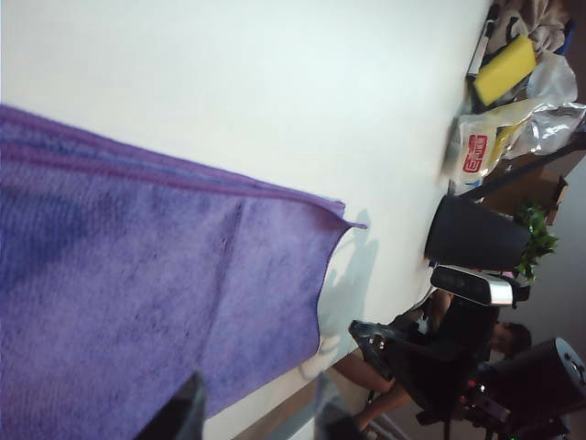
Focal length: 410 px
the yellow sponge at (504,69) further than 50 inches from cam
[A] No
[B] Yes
A
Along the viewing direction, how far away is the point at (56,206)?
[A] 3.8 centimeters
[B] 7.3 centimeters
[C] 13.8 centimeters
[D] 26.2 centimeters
C
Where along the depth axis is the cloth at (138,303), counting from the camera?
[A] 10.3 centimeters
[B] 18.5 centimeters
B
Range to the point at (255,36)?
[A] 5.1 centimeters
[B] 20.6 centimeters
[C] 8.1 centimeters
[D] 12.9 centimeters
B
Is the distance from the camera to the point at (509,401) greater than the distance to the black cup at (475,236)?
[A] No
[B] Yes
A
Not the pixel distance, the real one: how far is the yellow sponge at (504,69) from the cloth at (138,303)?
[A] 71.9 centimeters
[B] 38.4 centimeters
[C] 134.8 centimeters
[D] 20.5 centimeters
A
